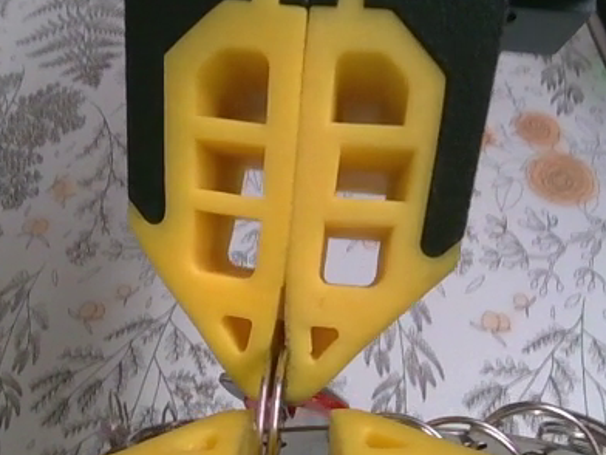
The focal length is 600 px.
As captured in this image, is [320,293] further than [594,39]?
No

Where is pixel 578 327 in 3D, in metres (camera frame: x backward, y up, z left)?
(-0.297, -0.048, -0.134)

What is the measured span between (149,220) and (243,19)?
0.108 feet

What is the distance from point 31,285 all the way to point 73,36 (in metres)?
0.219

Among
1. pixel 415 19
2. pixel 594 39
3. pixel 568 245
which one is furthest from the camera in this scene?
pixel 594 39

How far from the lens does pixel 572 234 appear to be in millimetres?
329

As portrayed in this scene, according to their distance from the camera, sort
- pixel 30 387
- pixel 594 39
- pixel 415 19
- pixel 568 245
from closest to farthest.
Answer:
1. pixel 415 19
2. pixel 30 387
3. pixel 568 245
4. pixel 594 39

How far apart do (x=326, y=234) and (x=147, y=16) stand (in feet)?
0.136

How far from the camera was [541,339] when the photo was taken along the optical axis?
0.962 feet

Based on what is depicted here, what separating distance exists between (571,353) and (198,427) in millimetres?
251

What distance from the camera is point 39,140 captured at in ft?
1.248

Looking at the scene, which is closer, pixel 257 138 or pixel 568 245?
pixel 257 138

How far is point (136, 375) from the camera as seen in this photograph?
0.936ft

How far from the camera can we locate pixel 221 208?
89mm

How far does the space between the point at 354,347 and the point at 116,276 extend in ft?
0.816

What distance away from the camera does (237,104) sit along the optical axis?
97mm

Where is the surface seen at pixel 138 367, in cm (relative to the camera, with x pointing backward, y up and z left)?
(-28.8, -6.7, 7.9)

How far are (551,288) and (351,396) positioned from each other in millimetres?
118

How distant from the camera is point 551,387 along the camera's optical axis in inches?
10.98

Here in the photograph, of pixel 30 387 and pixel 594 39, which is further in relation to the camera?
pixel 594 39

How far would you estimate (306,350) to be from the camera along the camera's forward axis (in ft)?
0.311

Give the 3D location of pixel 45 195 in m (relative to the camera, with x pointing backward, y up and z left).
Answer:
(-0.353, 0.019, 0.154)

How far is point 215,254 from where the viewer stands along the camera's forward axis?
99 mm
